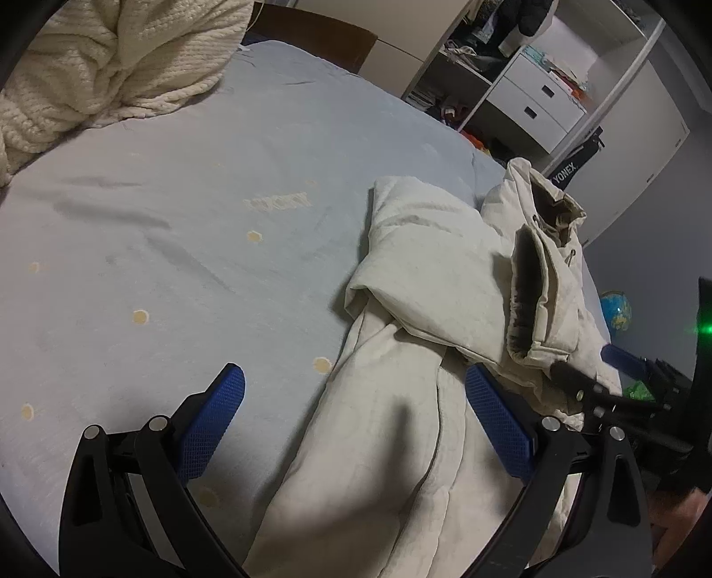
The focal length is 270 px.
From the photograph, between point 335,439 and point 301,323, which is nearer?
point 335,439

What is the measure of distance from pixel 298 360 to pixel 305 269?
2.94 inches

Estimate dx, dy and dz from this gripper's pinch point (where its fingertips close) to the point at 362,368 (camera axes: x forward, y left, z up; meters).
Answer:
(0.021, -0.004, -0.009)

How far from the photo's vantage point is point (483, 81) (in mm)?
1035

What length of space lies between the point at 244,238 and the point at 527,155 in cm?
192.0

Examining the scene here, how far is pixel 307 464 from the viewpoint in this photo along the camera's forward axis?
4.28 inches

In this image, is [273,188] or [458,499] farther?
[273,188]

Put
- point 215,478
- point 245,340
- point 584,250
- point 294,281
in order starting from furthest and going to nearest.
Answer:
point 584,250, point 294,281, point 245,340, point 215,478

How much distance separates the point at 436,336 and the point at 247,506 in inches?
6.14

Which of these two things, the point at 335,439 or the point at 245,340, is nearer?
the point at 335,439

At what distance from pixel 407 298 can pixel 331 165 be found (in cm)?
24.2

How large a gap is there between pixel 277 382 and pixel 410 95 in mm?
1805

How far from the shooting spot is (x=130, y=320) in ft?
0.418

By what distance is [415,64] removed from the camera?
3.337 ft

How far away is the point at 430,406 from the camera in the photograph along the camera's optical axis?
0.494ft

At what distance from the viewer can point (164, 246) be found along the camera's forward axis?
0.164 m

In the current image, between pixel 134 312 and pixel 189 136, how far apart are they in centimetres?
25.1

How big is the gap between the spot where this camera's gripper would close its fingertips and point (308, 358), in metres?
0.052

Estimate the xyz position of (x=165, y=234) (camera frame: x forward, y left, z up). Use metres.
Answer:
(0.168, 0.142, 0.042)

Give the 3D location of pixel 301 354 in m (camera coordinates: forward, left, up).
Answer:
(0.172, 0.035, -0.041)

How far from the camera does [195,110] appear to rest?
305 mm

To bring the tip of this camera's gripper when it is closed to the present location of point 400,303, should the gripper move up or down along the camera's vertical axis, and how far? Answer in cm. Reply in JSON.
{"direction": "up", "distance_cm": 2.7}

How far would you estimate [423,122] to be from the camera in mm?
694

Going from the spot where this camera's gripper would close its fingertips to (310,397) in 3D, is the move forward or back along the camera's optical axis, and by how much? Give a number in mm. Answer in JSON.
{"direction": "forward", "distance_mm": 27}

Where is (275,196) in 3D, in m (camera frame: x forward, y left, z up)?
(0.247, 0.077, 0.091)

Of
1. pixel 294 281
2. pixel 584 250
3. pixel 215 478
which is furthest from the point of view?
pixel 584 250

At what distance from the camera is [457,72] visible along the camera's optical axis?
44.11 inches
